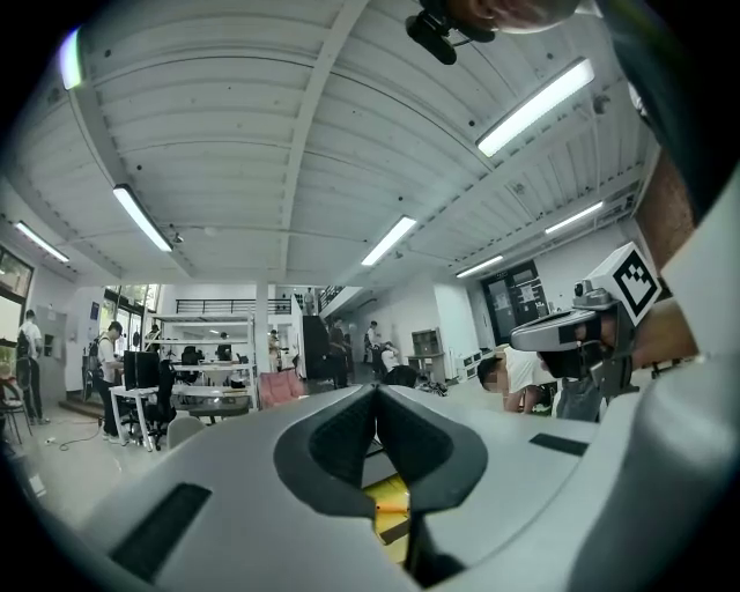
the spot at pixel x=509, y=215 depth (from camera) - 2448 mm
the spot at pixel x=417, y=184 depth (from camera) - 1825 mm
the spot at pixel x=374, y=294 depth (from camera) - 5713 mm
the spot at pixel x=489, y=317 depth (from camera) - 5139 mm
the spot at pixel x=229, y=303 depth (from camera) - 6301 mm
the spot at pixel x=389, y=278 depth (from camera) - 4776 mm
